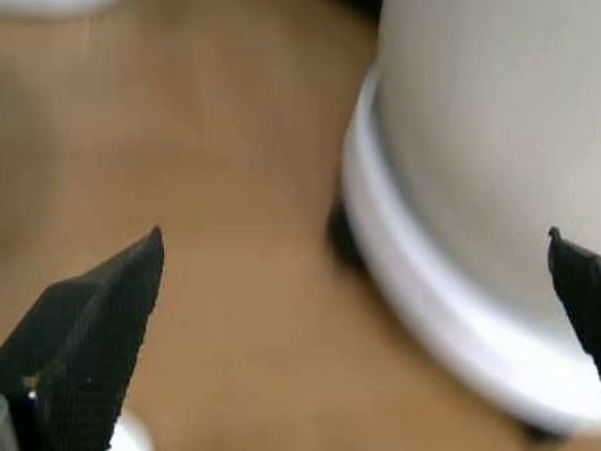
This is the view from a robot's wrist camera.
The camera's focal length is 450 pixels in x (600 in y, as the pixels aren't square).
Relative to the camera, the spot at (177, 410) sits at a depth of 36.7 centimeters.
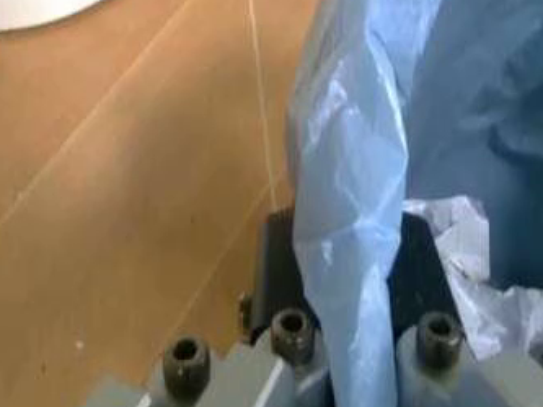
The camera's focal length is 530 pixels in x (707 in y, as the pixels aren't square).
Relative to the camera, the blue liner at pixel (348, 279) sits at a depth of 8.8 centimeters.
